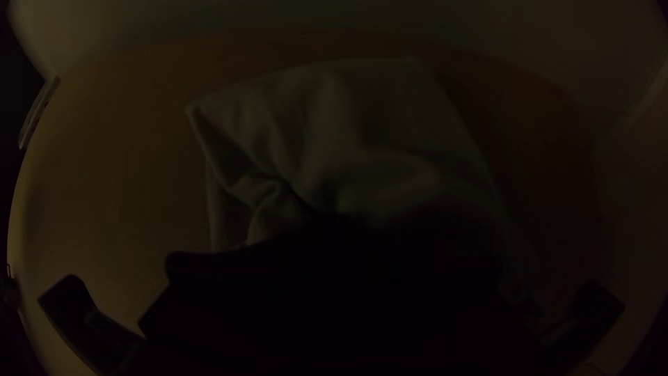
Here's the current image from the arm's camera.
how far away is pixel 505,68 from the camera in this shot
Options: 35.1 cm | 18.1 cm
18.1 cm
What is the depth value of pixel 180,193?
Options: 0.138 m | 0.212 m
0.138 m
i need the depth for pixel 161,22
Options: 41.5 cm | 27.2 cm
27.2 cm
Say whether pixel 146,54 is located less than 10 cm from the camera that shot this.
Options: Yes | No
No
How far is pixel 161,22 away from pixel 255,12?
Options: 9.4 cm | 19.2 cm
19.2 cm
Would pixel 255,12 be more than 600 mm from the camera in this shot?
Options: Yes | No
No
